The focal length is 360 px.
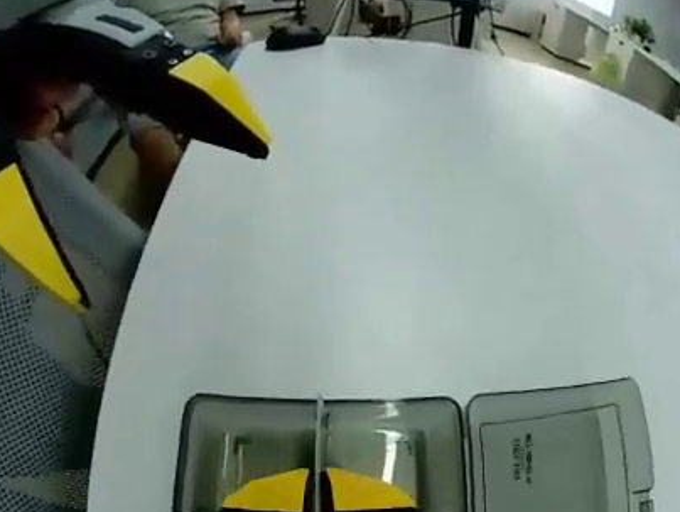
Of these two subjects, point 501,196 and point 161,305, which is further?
point 501,196

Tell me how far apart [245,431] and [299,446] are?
3.0cm

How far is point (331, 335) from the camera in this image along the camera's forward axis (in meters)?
0.207

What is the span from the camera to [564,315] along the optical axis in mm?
220

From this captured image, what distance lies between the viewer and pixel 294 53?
0.523m

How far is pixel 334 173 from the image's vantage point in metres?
0.305

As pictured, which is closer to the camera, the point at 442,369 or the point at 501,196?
the point at 442,369

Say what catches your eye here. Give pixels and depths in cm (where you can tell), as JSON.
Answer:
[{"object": "grey box-shaped guide fixture", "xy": [243, 460], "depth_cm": 15.5}, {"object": "white table", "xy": [480, 205], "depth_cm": 28.6}, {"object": "thin divider", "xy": [319, 424]}]

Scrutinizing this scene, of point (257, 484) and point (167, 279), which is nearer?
point (257, 484)

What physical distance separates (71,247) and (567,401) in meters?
0.322

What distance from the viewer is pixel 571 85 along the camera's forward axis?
55.8 cm

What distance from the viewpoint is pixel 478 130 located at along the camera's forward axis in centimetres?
36.9

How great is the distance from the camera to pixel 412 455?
161mm

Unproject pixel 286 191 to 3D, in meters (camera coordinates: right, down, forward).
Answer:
(-0.043, -0.053, 0.289)

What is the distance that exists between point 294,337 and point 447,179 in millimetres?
196

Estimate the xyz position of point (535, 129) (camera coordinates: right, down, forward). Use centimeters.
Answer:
(25.2, -17.1, 39.3)

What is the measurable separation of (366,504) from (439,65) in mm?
591

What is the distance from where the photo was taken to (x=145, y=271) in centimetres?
23.6
